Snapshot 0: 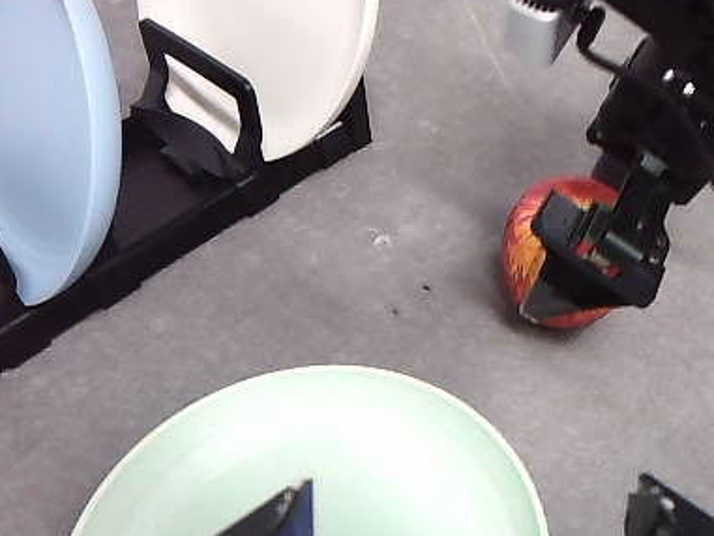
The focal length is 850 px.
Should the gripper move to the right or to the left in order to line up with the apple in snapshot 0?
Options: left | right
right
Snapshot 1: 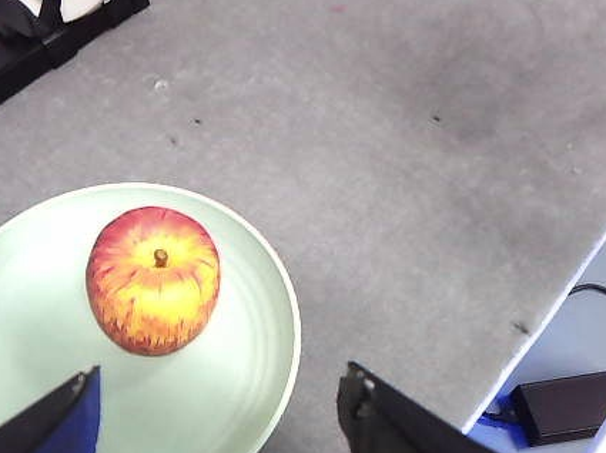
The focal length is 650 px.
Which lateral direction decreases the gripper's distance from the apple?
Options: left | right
left
